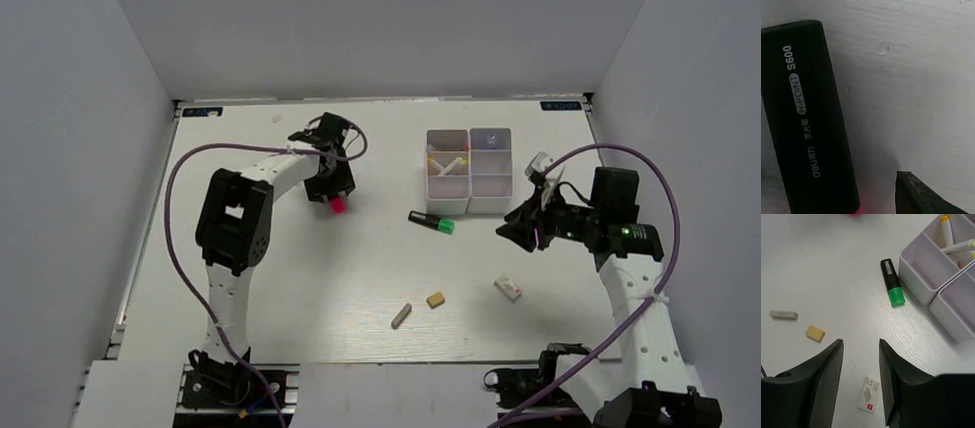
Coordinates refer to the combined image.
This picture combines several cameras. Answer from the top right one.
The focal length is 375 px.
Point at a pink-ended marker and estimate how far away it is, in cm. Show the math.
Location: (808, 142)
Endpoints: (777, 159), (848, 142)
Size in the image = sqrt((848 - 777)^2 + (159 - 142)^2) = 73 px
Actual size: about 2.6 cm
Depth = focal length * actual size / size in the image = 375 * 2.6 / 73 = 13.4 cm
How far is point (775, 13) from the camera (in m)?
0.123
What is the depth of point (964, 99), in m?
0.143
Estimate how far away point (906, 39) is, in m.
0.131
